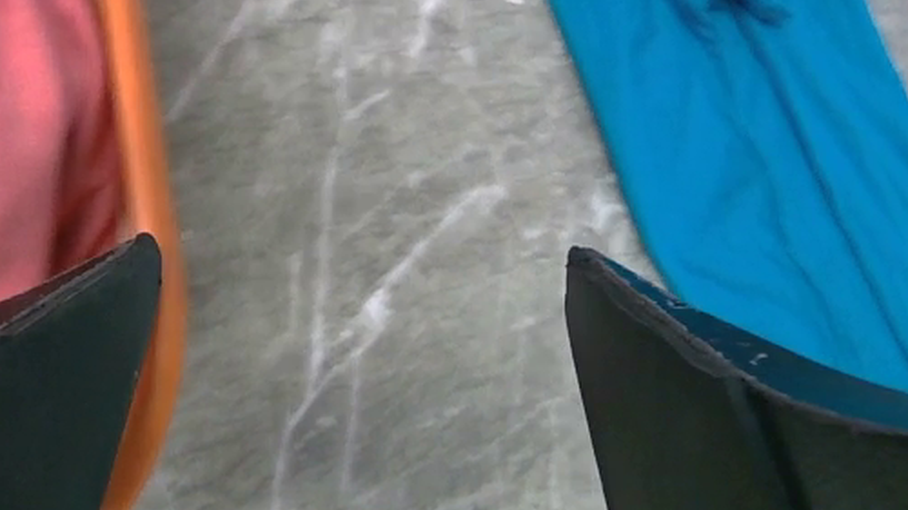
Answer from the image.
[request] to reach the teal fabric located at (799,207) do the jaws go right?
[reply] Yes
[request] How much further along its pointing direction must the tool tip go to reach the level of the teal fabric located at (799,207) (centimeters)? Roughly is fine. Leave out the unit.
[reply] 17
